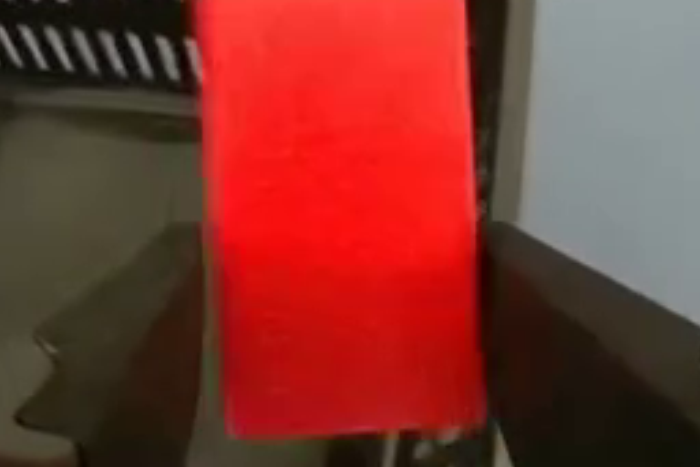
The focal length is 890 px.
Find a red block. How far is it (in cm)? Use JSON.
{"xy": [334, 170], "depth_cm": 10.0}
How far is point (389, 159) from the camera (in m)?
0.099
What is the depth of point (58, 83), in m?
0.220
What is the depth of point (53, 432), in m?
0.058
